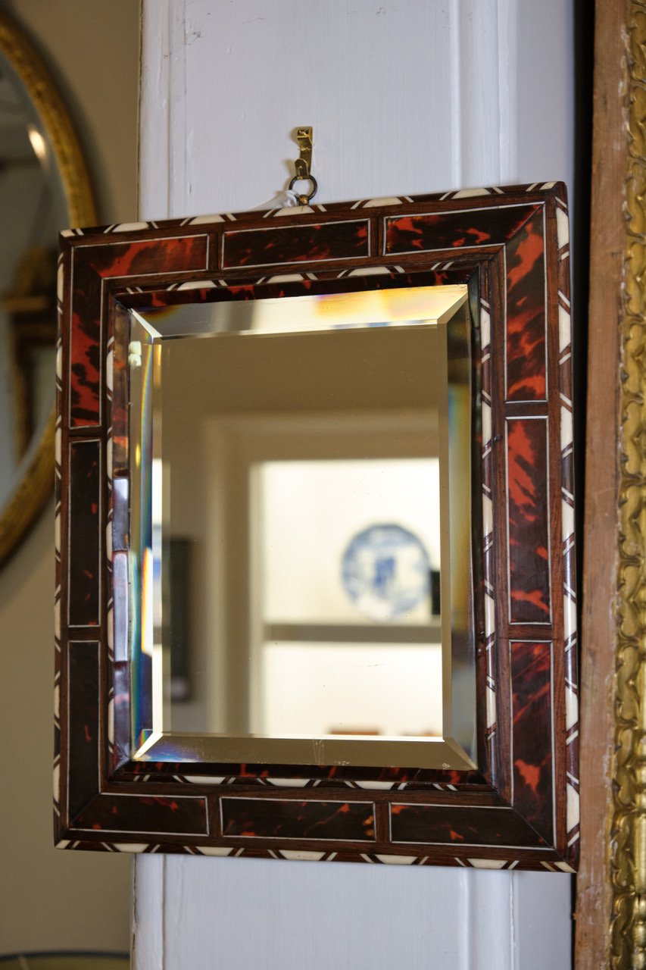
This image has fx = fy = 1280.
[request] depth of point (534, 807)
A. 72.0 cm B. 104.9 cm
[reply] A.
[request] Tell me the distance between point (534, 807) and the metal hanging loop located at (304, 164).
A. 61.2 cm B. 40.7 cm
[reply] B.
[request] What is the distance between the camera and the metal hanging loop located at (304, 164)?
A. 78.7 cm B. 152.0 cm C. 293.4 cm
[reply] A.
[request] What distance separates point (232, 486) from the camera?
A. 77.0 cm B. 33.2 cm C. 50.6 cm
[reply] A.
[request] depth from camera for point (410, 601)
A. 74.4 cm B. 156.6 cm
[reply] A.
